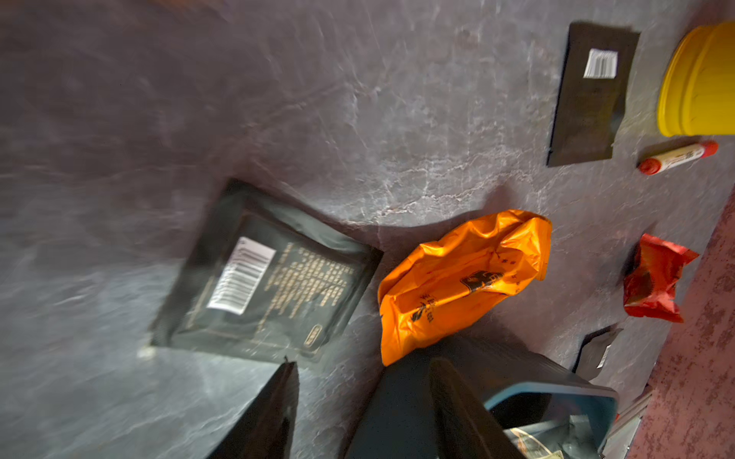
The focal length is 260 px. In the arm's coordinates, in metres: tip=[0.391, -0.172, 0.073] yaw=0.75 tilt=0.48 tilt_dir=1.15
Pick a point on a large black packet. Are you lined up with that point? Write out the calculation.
Large black packet: pixel (274, 279)
Spot straight below the gripper: (320, 296)
Offset right in the image ≈ -0.022 m
Offset up in the image ≈ 0.014 m
Image right, in the arm's axes = (cos(yaw), sin(yaw)) = (cos(0.75), sin(0.75)) = (0.732, 0.682)
Image up, in the arm's axes = (-sin(yaw), cos(yaw)) = (-0.682, 0.732)
Move = offset right × image right + offset up × image up = -0.022 × (0.732, 0.682) + 0.014 × (-0.682, 0.732) = (-0.026, -0.005) m
New position = tip + move = (0.391, -0.172) + (-0.026, -0.005) = (0.365, -0.177) m
Distance to move = √((-0.026)² + (-0.005)²) = 0.026 m
Lined up (within 0.02 m)? 0.026 ≥ 0.02, so no
